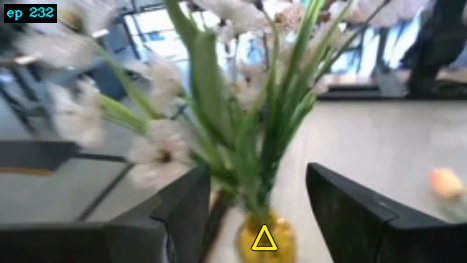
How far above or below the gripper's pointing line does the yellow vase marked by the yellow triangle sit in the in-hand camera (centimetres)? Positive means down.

12.0

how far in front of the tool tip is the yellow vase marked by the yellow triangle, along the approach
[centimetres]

8.8

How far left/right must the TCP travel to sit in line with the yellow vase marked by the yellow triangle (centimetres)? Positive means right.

1.8

